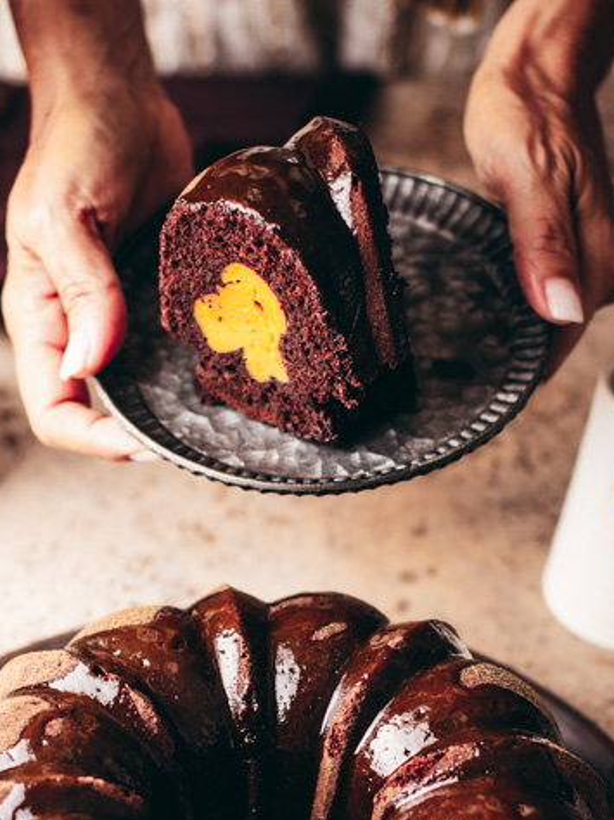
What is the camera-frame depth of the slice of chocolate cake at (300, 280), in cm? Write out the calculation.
Edge pixels: (319, 117), (319, 442)
Actual span across the line of sight: about 10.3 cm
Span in pixels = 442 - 117 = 325 px
Focal length: about 2520 px
Depth = focal length * actual span / span in pixels = 2520 * 10.3 / 325 = 79.9 cm
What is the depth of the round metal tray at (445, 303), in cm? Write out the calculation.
Edge pixels: (100, 372), (544, 369)
Actual span across the line of sight: about 14.7 cm
Span in pixels = sqrt((544 - 100)^2 + (372 - 369)^2) = 444 px
Depth = focal length * actual span / span in pixels = 2520 * 14.7 / 444 = 83.4 cm
